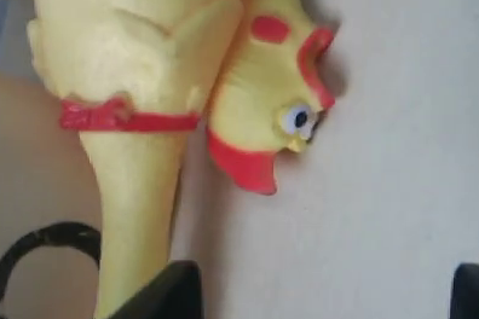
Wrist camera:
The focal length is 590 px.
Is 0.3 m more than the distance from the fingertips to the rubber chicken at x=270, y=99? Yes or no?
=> yes
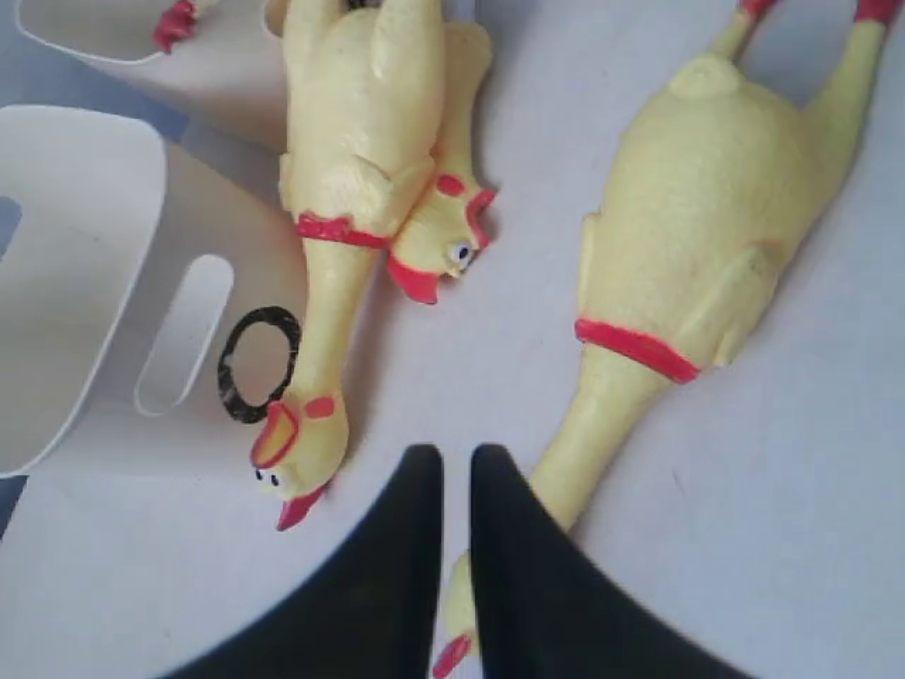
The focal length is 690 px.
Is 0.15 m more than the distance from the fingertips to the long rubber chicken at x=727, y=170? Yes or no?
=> no
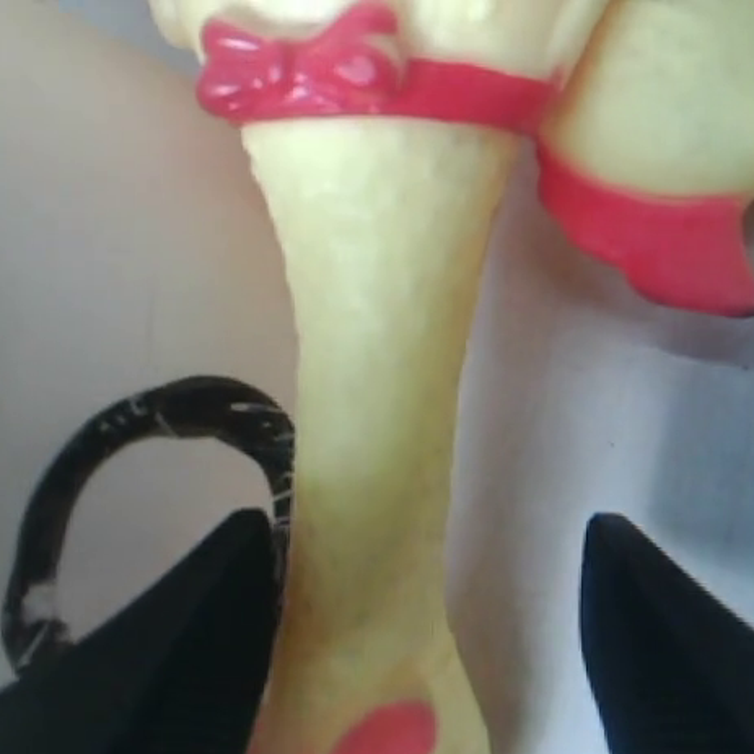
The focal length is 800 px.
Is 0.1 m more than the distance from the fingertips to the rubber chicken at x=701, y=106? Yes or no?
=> yes
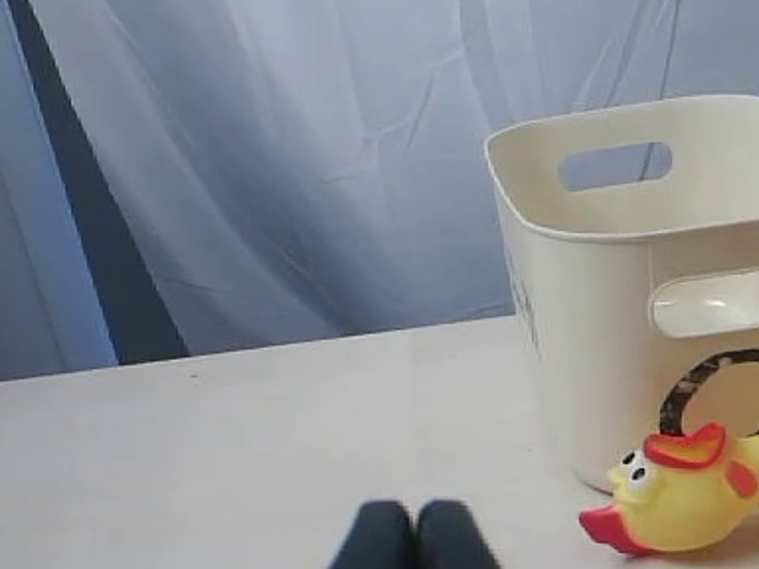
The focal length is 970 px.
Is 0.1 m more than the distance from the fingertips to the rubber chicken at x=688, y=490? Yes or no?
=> no
